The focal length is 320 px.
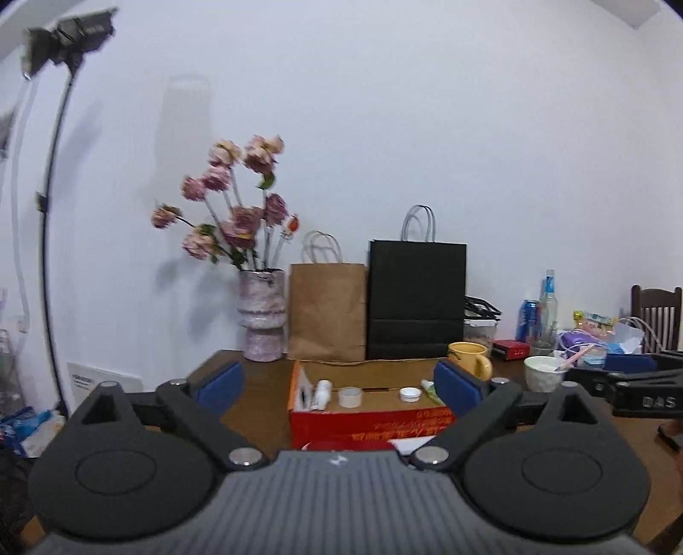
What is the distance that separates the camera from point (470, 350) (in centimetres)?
74.7

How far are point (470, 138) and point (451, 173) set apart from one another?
0.146 metres

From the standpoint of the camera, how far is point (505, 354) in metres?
0.819

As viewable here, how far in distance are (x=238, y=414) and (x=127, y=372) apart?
0.735 m

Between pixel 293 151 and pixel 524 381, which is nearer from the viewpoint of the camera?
pixel 524 381

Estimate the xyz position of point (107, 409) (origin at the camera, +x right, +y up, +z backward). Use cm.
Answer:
(-7.3, -3.9, -7.5)

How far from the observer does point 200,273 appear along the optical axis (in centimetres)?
91.3

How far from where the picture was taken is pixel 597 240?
875 millimetres

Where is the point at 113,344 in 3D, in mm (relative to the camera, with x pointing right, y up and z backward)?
(-828, -219, -938)

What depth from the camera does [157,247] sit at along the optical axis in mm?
906

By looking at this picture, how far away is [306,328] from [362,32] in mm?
986

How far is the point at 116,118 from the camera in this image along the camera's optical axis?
0.859 metres

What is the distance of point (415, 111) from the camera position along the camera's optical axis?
856 millimetres

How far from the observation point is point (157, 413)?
83mm

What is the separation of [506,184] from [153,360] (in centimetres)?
130.4

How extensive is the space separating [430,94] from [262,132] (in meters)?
0.538

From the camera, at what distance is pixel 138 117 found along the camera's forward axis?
33.89 inches

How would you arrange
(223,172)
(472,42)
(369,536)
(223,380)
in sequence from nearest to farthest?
(369,536) → (223,380) → (223,172) → (472,42)

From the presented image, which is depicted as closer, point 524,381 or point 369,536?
point 369,536

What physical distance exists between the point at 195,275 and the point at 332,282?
0.432 m

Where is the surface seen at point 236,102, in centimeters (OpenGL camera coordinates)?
(-32.8, 58.0, -85.9)

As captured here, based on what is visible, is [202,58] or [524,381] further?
[202,58]

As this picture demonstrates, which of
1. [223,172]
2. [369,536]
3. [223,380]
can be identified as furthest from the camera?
[223,172]
